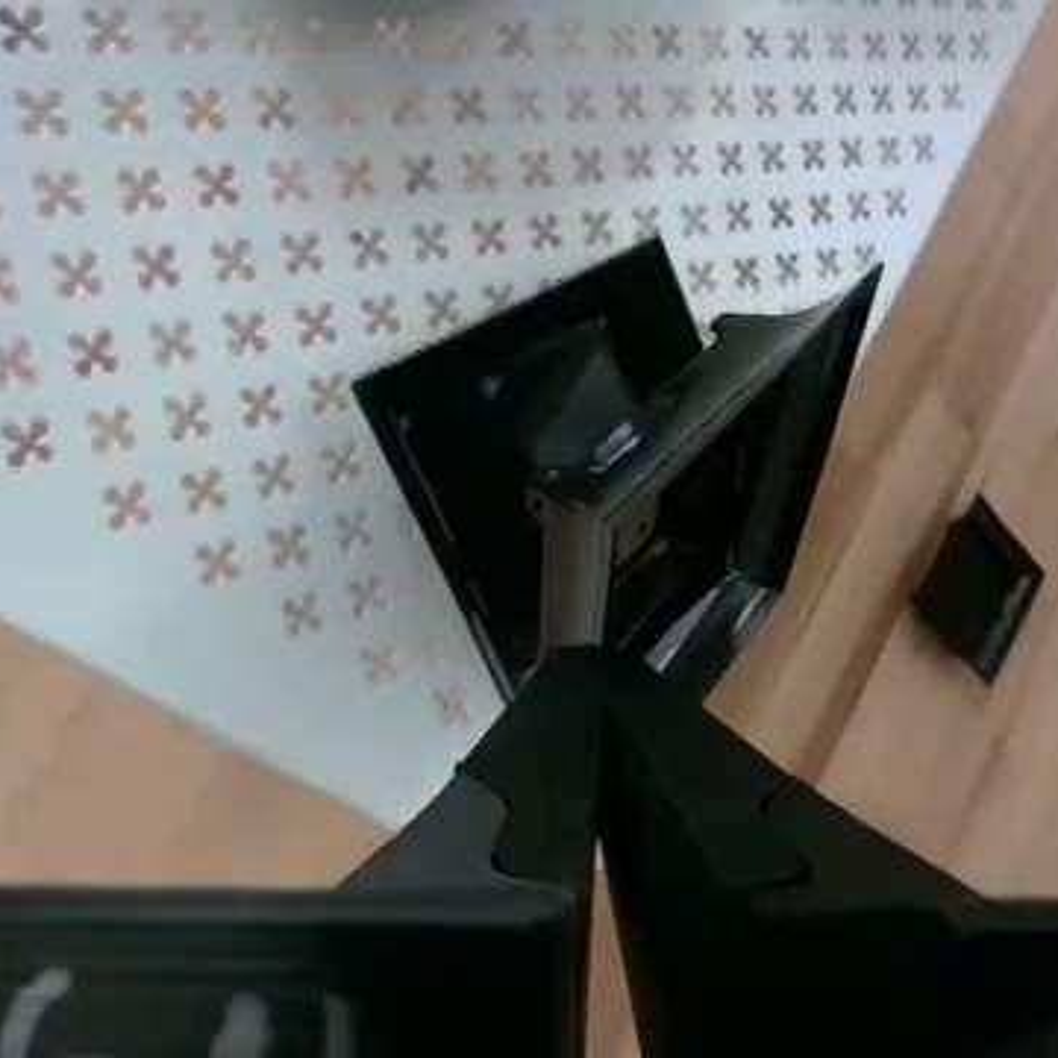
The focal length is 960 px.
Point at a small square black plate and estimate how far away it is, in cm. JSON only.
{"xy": [974, 598], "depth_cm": 42.2}
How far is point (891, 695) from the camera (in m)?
0.415
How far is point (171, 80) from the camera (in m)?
0.141
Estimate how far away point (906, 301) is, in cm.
41.0
